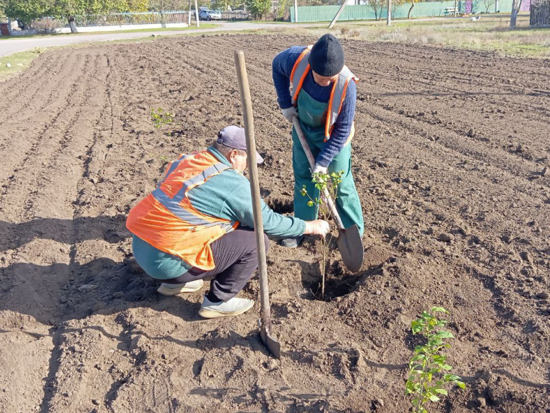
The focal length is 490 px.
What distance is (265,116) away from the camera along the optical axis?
28.5 ft

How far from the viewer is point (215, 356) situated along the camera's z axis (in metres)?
3.02

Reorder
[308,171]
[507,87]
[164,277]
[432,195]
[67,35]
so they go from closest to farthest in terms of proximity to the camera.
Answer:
[164,277] → [308,171] → [432,195] → [507,87] → [67,35]

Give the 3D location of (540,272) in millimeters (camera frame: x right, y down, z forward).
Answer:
(2060, 514, 3773)

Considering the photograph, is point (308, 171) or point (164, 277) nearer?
point (164, 277)

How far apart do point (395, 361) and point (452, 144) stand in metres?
4.35

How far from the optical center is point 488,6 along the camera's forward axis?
57.7 m

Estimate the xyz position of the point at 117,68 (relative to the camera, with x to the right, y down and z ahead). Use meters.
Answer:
(-4.94, -4.32, 15.24)

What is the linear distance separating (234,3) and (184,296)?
72105 millimetres

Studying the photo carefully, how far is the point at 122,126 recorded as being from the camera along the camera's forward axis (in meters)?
8.45

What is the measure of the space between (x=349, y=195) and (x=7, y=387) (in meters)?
2.77

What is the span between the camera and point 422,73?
460 inches

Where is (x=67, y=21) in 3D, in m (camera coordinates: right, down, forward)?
(-18.22, -16.23, 42.78)

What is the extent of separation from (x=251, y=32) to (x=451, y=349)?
2970 cm

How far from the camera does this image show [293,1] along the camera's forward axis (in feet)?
181

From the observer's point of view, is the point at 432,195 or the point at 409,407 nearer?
the point at 409,407

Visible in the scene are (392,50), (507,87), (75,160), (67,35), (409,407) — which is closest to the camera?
(409,407)

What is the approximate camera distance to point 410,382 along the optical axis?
2318 mm

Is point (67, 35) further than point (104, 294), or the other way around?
point (67, 35)

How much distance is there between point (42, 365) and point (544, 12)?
2922 centimetres

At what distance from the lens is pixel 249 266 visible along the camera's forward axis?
3385mm

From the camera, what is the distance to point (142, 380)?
288cm

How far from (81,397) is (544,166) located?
5.31 metres
